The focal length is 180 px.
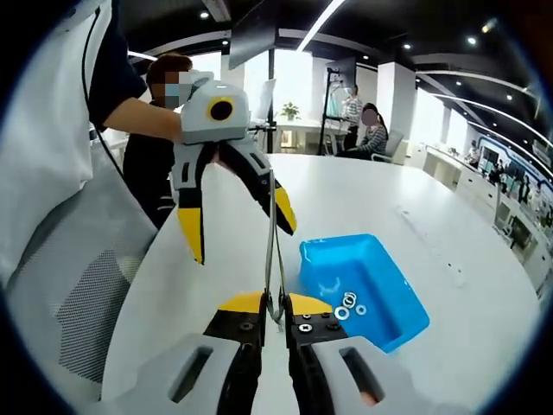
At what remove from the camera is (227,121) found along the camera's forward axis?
168mm

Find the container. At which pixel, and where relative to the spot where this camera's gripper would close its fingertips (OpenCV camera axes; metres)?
(346,260), offset (0.103, 0.015, 0.138)

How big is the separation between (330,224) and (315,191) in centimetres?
14.9

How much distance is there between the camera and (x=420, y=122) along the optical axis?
10.423 ft

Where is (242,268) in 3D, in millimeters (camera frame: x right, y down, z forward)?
(-52, 84, 258)

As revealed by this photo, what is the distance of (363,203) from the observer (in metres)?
0.44

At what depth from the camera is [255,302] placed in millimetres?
94

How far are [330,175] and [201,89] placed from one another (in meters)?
0.52

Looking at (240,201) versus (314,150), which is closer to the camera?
(240,201)

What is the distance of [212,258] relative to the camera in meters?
0.27

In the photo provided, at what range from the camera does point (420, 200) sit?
48.7cm

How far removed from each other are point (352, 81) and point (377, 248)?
1.85m

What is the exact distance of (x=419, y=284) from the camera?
0.725ft

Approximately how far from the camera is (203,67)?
9.966 feet

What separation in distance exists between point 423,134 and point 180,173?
545.2 centimetres

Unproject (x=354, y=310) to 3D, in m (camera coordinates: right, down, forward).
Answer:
(0.100, 0.129, 0.196)

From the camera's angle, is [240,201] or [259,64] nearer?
[240,201]

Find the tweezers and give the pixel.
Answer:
[272,243]

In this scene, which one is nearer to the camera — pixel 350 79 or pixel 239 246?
pixel 239 246
